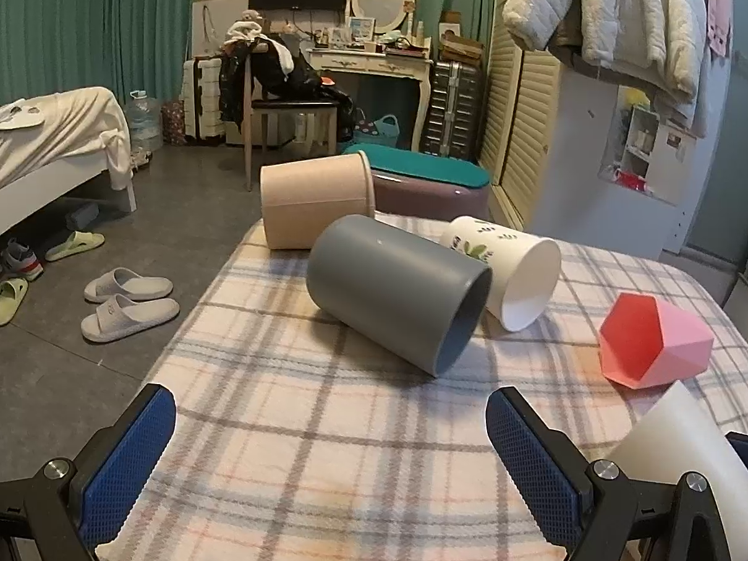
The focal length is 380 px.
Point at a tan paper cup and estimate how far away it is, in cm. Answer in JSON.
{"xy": [304, 196], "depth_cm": 29.2}
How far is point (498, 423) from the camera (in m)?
0.100
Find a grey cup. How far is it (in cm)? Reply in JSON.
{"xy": [410, 294], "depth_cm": 19.6}
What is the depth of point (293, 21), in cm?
226.3
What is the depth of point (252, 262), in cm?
31.6
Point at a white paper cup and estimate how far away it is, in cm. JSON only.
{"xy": [523, 263], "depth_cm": 22.7}
